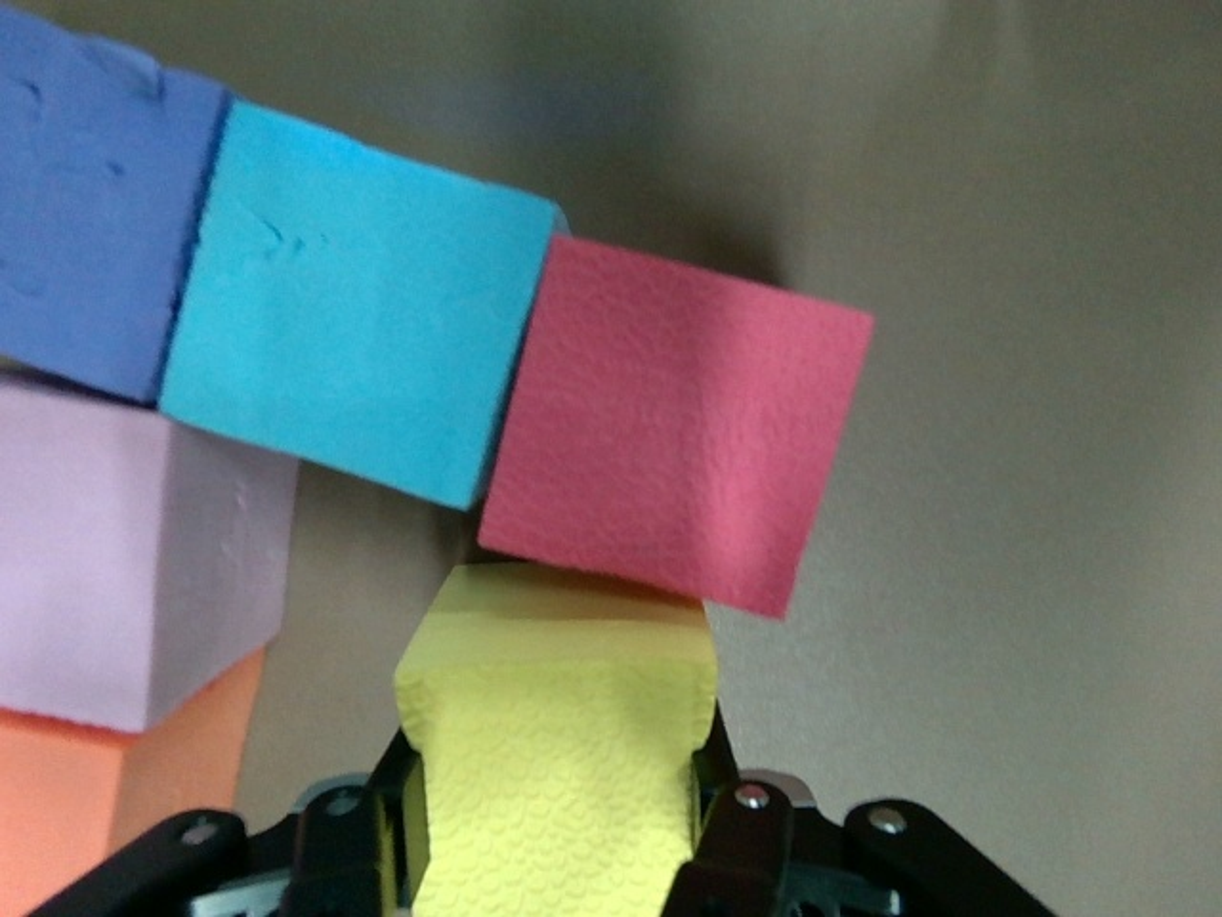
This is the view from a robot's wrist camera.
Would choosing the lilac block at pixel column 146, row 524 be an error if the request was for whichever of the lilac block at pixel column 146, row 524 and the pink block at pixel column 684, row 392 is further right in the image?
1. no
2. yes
2.
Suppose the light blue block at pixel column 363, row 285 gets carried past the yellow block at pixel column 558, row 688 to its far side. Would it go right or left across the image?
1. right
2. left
1.
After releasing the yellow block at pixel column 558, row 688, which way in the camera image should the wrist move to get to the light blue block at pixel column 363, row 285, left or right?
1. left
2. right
1.
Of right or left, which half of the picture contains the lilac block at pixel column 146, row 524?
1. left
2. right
1.
